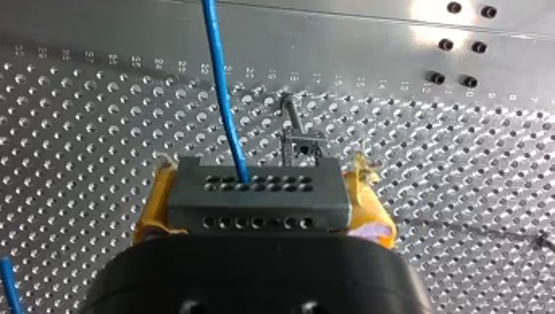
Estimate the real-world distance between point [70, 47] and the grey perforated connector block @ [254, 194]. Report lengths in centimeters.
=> 36.0 centimetres
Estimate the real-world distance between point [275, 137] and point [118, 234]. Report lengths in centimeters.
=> 18.8 centimetres
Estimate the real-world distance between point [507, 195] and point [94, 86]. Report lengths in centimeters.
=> 40.8 centimetres
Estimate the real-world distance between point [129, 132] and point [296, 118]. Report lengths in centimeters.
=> 16.2 centimetres
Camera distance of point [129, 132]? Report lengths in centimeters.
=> 44.3 centimetres
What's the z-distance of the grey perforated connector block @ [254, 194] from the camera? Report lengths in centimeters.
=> 11.3 centimetres
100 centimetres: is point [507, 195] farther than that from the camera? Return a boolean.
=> False
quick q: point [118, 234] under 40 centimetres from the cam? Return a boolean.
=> False
